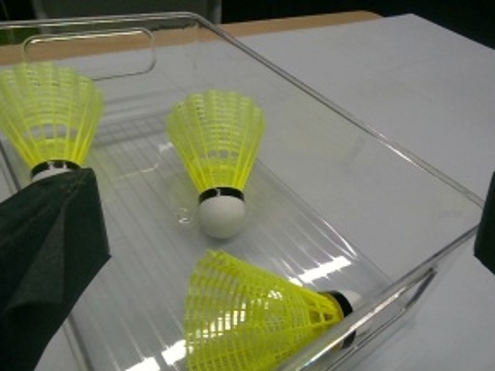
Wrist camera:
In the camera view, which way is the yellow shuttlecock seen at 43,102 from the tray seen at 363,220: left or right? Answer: Left
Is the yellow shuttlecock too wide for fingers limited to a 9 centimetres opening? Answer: No
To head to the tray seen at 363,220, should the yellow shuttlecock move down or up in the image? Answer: Down
